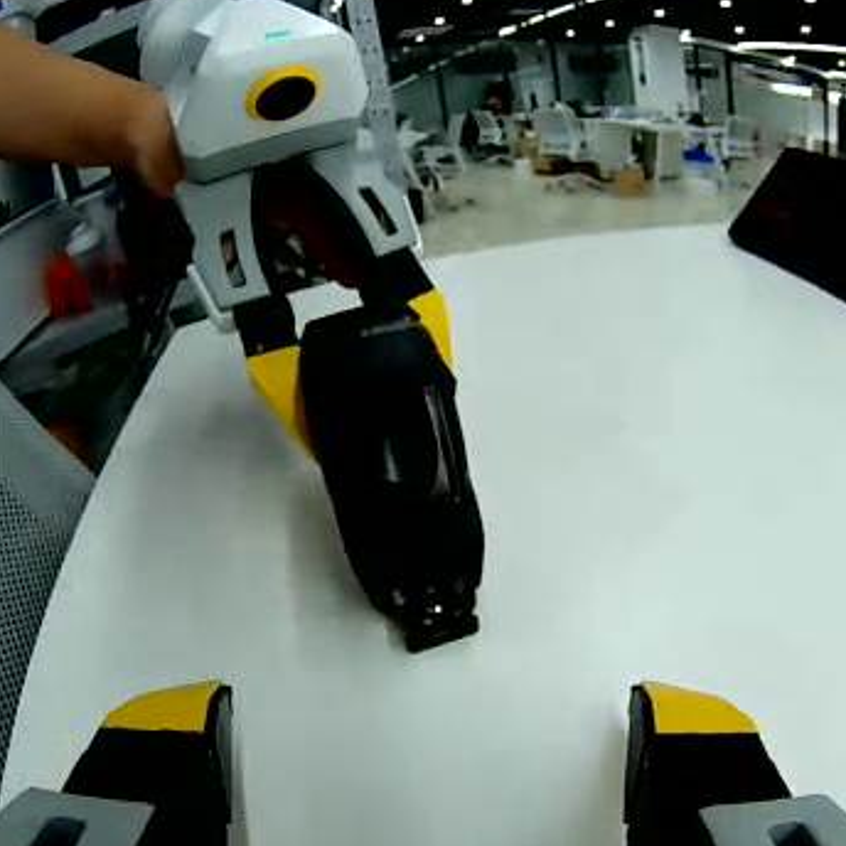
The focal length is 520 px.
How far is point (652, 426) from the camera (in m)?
0.231
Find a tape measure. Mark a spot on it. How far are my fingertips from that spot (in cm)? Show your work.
Where the fingertips would meet: at (445, 668), depth ~ 12.5 cm
Tape measure: at (399, 458), depth ~ 14.9 cm
Forward = object depth - fingertip depth = 14.9 - 12.5 = 2.4 cm
Right of the fingertips ~ -1.3 cm
Down from the fingertips ~ -5.4 cm
Total distance = sqrt(forward**2 + right**2 + down**2) = sqrt(2.4**2 + (-1.3)**2 + (-5.4)**2) = 6.1 cm
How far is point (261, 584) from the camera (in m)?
0.187
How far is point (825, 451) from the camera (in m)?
0.195
